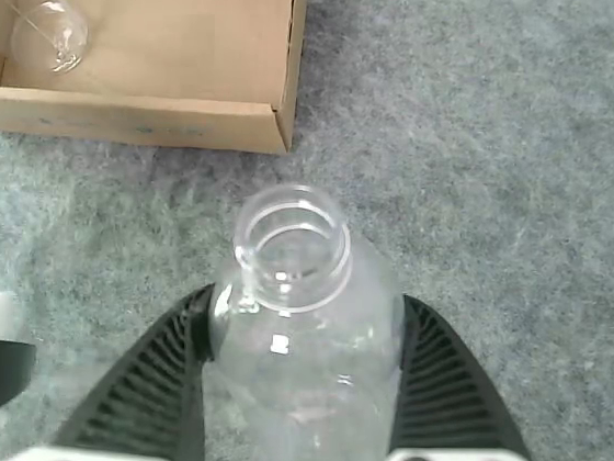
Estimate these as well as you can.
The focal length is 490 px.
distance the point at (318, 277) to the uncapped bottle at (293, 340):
1.7 centimeters
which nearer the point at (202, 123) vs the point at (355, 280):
the point at (355, 280)
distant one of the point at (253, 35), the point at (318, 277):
the point at (253, 35)
